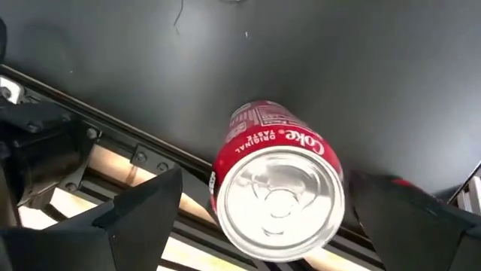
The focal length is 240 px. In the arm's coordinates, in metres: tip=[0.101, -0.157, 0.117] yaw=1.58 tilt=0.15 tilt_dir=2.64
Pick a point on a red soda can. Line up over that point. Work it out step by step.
Red soda can: pixel (277, 187)
Spot straight below the gripper: (265, 180)
Offset right in the image ~ 0.004 m
Offset up in the image ~ 0.000 m
Image right, in the arm's axes = (cos(yaw), sin(yaw)) = (cos(1.58), sin(1.58)) = (-0.009, 1.000)
Image up, in the arm's axes = (-sin(yaw), cos(yaw)) = (-1.000, -0.009)
Move = offset right * image right + offset up * image up = 0.004 * (-0.009, 1.000) + 0.000 * (-1.000, -0.009) = (0.000, 0.004) m
Target = tip + move = (0.101, -0.157) + (0.000, 0.004) = (0.101, -0.153) m
Length of the move = sqrt(0.000**2 + 0.004**2) = 0.004 m
Lined up already (within 0.02 m)? 0.004 < 0.02, so yes
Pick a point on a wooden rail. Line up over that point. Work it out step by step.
Wooden rail: pixel (113, 162)
Spot straight below the gripper: (265, 180)
Offset right in the image ~ -0.123 m
Offset up in the image ~ -0.029 m, ignoring height (the point only appears above the landing spot because of the viewpoint)
Image right, in the arm's axes = (cos(yaw), sin(yaw)) = (cos(1.58), sin(1.58)) = (-0.009, 1.000)
Image up, in the arm's axes = (-sin(yaw), cos(yaw)) = (-1.000, -0.009)
Move = offset right * image right + offset up * image up = -0.123 * (-0.009, 1.000) + (-0.029) * (-1.000, -0.009) = (0.030, -0.123) m
Target = tip + move = (0.101, -0.157) + (0.030, -0.123) = (0.131, -0.280) m
Length of the move = sqrt(0.030**2 + (-0.123)**2) = 0.127 m
Lined up already (within 0.02 m)? 0.127 >= 0.02, so no
